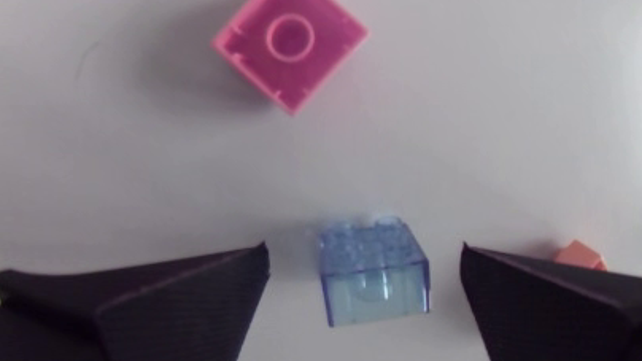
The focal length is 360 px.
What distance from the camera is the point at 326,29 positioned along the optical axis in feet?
0.307

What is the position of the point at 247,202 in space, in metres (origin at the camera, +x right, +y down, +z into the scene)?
(-0.026, 0.008, 0.127)

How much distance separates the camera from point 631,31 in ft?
0.348

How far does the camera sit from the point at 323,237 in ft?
0.407

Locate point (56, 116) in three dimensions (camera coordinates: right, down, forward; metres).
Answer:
(-0.112, -0.024, 0.120)

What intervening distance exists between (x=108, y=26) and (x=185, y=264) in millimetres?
98

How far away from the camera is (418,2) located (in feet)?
0.357

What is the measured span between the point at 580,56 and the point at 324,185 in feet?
0.376

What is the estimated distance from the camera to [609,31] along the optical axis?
0.107m

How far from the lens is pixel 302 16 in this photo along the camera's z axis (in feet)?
0.306

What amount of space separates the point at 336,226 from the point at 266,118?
45 mm

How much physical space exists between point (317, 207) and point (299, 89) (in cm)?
4.5

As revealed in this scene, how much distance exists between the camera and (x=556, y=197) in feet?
0.411

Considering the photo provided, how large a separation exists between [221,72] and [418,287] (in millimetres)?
92

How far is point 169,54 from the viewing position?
114 mm

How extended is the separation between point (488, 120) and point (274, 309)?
11.0 cm

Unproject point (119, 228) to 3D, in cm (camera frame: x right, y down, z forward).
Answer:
(-8.3, 2.0, 13.1)

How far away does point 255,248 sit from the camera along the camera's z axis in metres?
0.114
